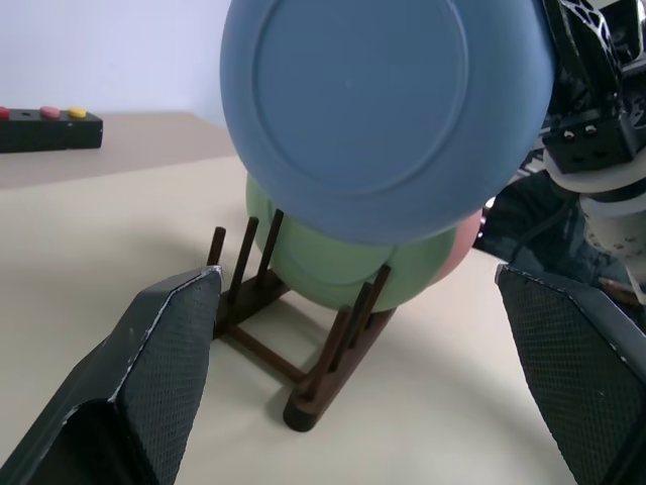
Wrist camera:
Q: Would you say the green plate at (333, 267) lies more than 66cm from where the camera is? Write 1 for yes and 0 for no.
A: 0
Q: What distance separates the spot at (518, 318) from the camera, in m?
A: Its depth is about 0.092m.
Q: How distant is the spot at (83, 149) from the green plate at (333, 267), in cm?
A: It's about 43.3cm.
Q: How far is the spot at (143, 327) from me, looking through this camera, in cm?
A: The spot at (143, 327) sits about 6.6cm away.
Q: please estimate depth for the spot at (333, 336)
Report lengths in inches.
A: Approximately 11.1in.
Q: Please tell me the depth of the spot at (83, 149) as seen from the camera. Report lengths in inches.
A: The camera is 21.6in from the spot at (83, 149).
